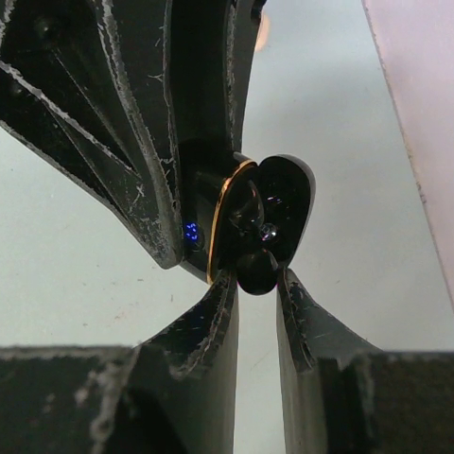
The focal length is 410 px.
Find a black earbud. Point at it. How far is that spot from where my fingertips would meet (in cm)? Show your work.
Where the fingertips would meet: at (258, 275), depth ≈ 14.9 cm
Black earbud: at (257, 270), depth ≈ 13.8 cm
Forward = object depth - fingertip depth = 13.8 - 14.9 = -1.1 cm
Right of the fingertips ≈ 0.0 cm
Down from the fingertips ≈ -0.3 cm
Total distance = √(forward² + right² + down²) = √((-1.1)² + 0.0² + (-0.3)²) = 1.1 cm
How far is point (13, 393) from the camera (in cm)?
3.2
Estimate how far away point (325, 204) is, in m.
0.546
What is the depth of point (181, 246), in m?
0.136
